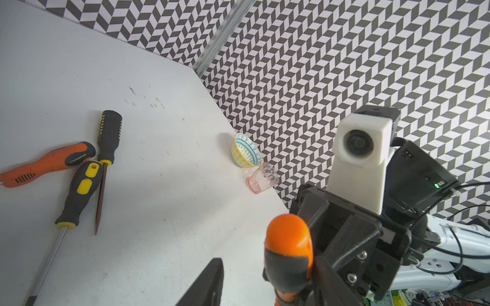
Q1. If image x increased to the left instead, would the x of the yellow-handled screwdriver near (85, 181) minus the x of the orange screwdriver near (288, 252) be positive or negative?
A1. positive

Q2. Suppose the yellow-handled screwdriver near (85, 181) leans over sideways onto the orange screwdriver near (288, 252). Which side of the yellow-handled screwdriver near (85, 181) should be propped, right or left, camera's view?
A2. right

